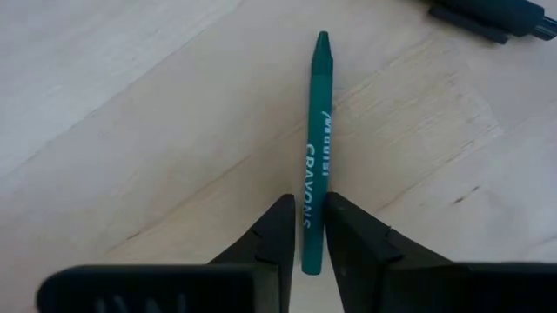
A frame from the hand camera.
To land the fingertips on the green crayon seen at (313, 148), translate the gripper 0.0 inches right, 1.1 inches up and 0.3 inches back.
